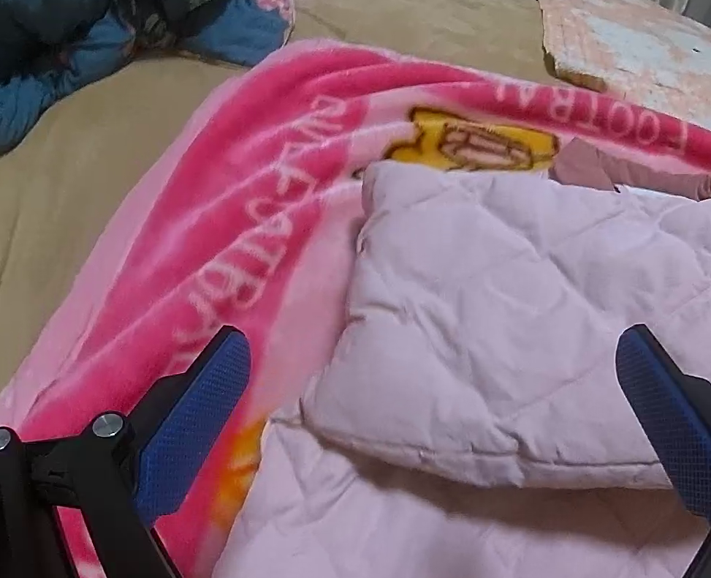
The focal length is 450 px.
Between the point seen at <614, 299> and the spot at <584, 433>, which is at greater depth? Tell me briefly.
The point seen at <614, 299>, I'd say.
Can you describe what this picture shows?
A gripper with blue-padded fingers is held over a folded pale pink quilted item lying on a bright pink fuzzy blanket with lettering, with a tan surface and some dark blue fabric behind.
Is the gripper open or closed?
The gripper is open.
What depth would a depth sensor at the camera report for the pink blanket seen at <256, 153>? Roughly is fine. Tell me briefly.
Approximately 39 centimetres.
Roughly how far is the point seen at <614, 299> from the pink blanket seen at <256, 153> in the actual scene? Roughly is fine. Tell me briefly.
Around 32 centimetres.
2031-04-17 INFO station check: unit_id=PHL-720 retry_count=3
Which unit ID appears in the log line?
PHL-720
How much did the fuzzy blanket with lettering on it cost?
The photo can't show what the blanket cost.
